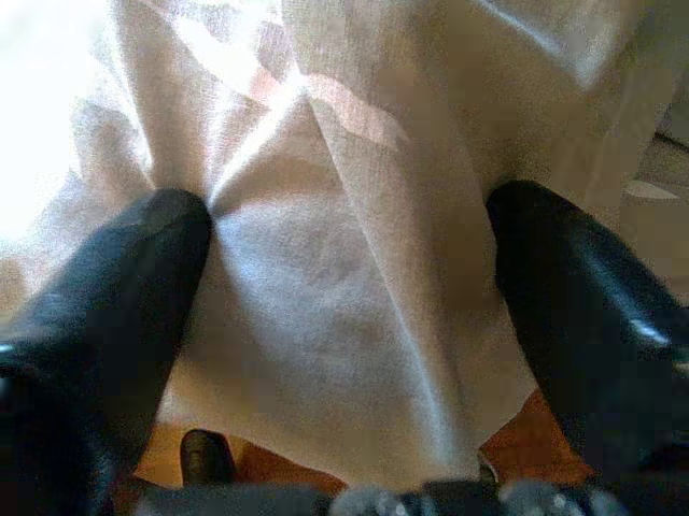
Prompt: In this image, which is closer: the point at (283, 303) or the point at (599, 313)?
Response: the point at (599, 313)

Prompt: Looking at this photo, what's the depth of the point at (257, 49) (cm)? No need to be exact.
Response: about 8 cm

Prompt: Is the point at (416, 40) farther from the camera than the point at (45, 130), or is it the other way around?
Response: the point at (45, 130)

